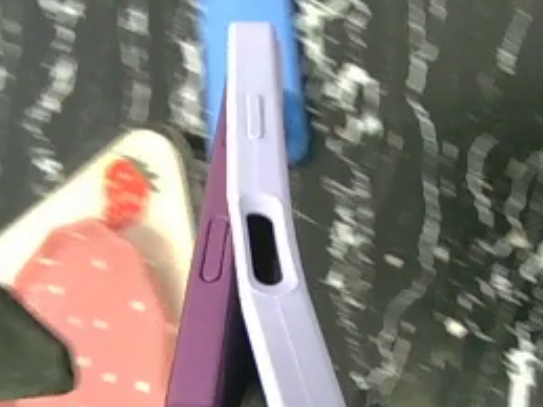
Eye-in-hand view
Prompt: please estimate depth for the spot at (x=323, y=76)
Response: 454 millimeters

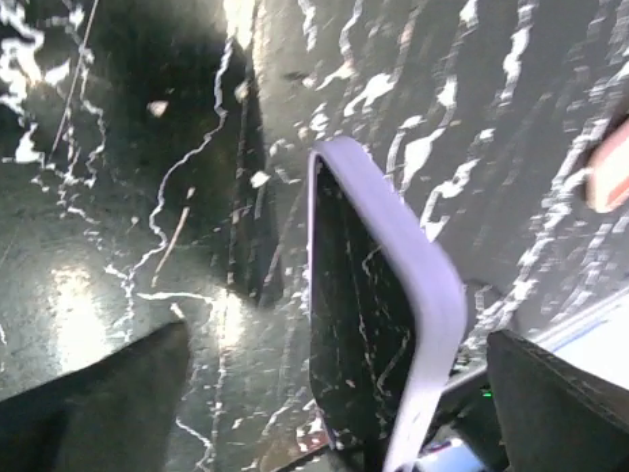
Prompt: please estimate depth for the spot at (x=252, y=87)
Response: 172 millimeters

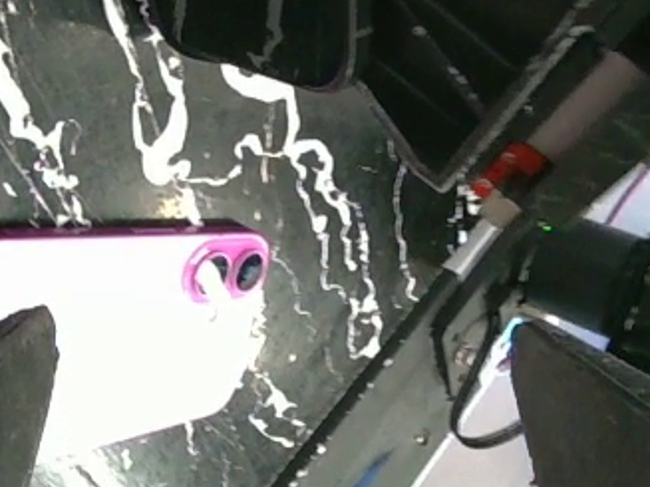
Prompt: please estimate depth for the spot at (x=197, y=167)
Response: 245 millimeters

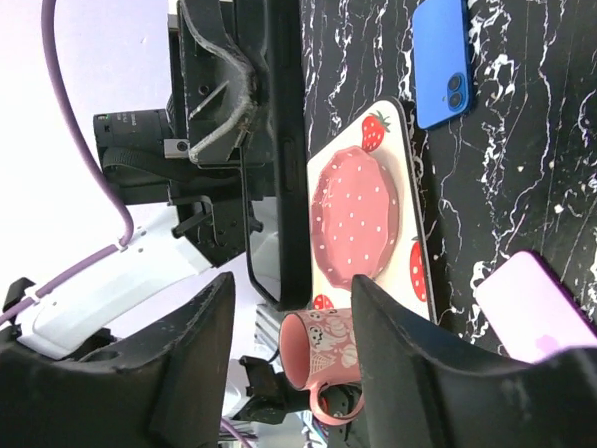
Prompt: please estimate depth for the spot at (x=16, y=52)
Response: 658 millimeters

